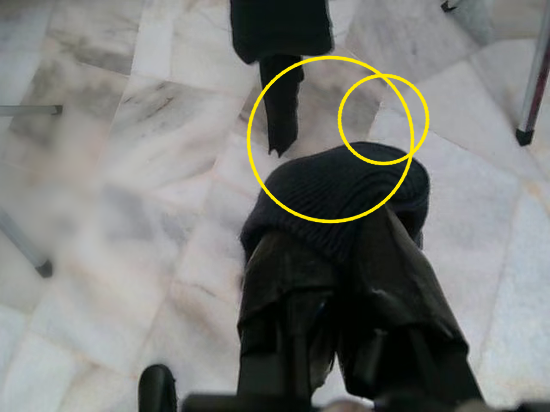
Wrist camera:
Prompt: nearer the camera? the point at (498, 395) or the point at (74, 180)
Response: The point at (498, 395) is the nearer one.

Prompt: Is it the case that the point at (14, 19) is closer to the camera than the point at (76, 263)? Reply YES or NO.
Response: NO.

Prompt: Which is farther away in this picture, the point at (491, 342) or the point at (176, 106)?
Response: The point at (176, 106) is more distant.

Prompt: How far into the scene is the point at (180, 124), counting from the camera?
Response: Around 87 cm.

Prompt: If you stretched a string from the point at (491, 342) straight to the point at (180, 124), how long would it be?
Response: ~80 cm

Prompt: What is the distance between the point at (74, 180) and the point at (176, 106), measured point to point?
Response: About 31 cm apart.

